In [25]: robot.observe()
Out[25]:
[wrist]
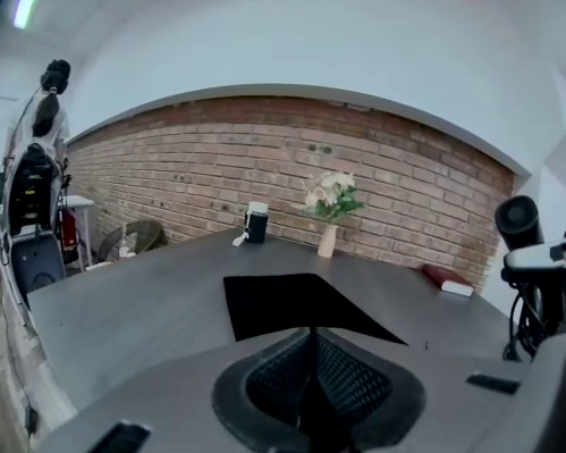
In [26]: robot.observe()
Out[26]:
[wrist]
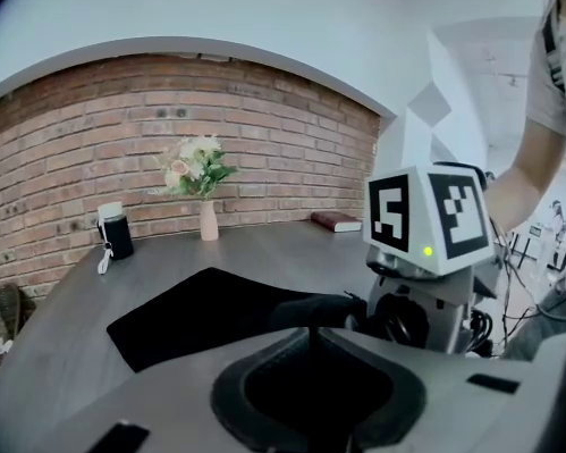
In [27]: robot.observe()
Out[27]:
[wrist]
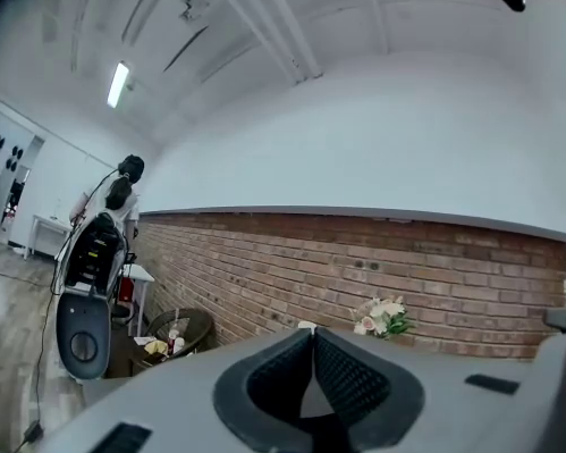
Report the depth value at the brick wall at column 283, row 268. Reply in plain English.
Its depth is about 944 mm.
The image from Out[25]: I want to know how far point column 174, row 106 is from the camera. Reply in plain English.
Depth: 952 mm.
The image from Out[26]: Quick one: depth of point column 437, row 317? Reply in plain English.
Depth: 79 mm.
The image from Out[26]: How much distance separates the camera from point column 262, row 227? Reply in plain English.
Close to 730 mm.
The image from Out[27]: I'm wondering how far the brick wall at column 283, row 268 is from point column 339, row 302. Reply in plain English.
About 361 mm, straight-line.
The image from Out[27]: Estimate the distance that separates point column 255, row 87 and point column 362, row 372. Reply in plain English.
Straight line: 2663 mm.
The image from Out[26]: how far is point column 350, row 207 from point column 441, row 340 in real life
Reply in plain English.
1019 mm or so.
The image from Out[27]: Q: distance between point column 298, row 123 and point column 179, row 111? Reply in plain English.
Around 2691 mm, point to point.
